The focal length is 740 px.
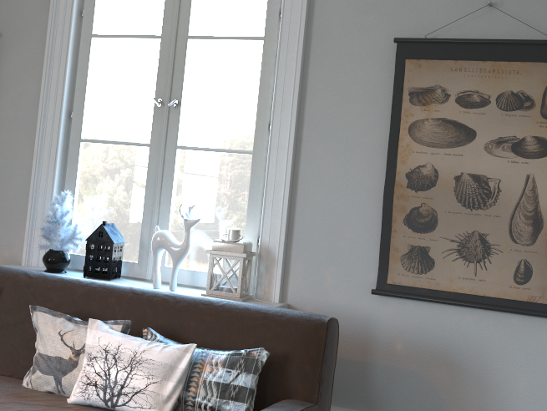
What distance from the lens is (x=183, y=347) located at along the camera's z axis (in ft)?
8.78

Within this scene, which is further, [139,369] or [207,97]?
[207,97]

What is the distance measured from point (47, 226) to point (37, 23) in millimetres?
1118

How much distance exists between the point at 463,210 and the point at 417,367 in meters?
0.71

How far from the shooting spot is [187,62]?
12.1ft

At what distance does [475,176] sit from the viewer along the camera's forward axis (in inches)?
123

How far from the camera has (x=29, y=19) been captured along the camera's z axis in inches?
156

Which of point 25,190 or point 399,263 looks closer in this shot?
point 399,263

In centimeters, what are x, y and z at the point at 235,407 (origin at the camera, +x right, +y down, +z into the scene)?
(-13, 70, 263)

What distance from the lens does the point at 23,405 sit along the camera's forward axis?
2.63 m

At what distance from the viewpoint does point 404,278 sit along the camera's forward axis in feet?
10.6

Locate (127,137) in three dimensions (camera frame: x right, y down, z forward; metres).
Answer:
(-0.75, -0.35, 3.80)

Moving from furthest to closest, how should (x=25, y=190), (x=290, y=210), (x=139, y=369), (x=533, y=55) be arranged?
(x=25, y=190), (x=290, y=210), (x=533, y=55), (x=139, y=369)

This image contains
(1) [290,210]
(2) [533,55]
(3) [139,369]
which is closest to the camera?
(3) [139,369]

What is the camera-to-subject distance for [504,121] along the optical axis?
3087mm

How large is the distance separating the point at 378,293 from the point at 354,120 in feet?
2.55

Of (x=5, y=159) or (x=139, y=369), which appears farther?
(x=5, y=159)

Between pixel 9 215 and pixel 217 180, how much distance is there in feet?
3.97

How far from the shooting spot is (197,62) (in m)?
3.67

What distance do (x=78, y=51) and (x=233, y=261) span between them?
1495mm

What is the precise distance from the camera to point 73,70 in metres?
3.91

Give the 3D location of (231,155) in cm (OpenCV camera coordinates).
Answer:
(-20, -24, 360)

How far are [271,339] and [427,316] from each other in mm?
791
